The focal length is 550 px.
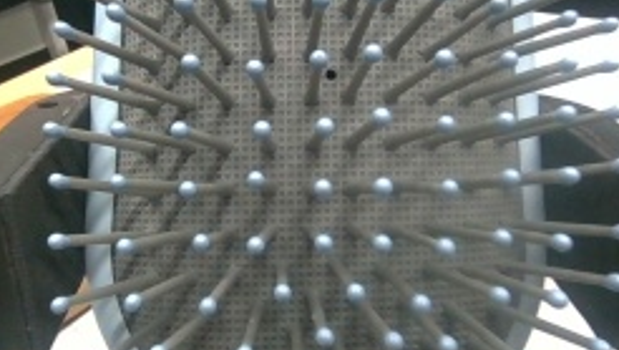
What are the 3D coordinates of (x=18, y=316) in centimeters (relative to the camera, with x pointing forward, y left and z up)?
(7.2, 4.0, -1.9)

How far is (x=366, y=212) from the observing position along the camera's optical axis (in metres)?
0.088

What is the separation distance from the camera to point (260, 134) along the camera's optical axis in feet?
0.275

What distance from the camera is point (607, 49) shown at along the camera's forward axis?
1.351 feet

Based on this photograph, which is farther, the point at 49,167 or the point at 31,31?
the point at 31,31

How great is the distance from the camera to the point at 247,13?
0.091 meters

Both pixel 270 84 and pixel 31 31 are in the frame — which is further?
pixel 31 31

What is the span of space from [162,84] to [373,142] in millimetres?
36

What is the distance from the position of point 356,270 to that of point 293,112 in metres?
0.028

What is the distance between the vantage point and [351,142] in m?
0.086

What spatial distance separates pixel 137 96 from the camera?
0.085 meters

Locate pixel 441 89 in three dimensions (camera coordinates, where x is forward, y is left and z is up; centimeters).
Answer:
(8.6, -2.0, 1.3)

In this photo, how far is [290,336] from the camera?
86 mm

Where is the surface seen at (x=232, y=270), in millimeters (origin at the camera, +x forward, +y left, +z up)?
(85, 12, -15)

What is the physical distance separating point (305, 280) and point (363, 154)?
0.022m

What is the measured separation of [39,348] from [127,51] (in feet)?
0.149

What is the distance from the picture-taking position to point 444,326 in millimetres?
92

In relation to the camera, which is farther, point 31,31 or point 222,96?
point 31,31

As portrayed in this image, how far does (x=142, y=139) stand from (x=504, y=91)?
0.184 feet

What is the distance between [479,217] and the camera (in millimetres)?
91

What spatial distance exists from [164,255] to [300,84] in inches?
1.39
